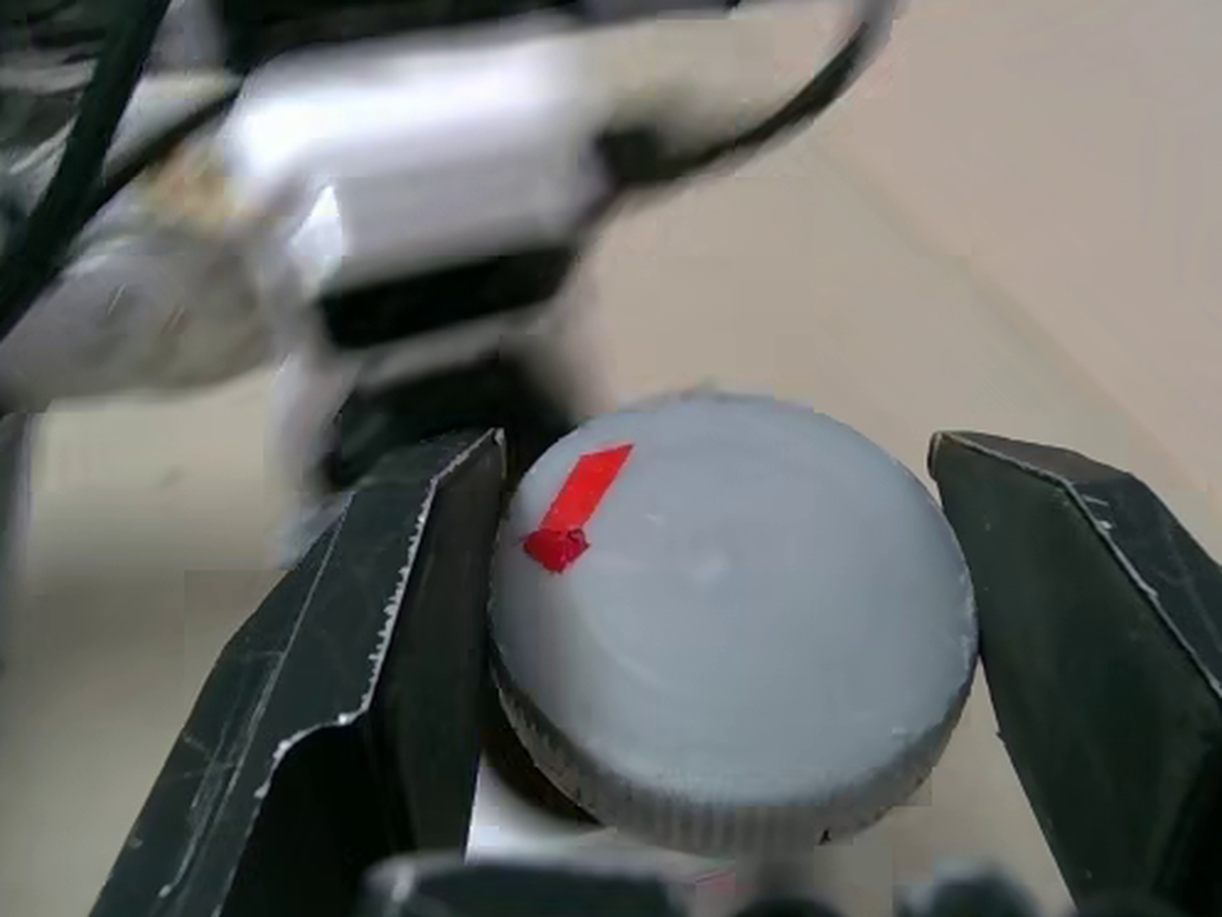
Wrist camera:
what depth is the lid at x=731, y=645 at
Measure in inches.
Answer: 3.2 inches
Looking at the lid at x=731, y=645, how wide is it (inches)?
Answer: 1.7 inches
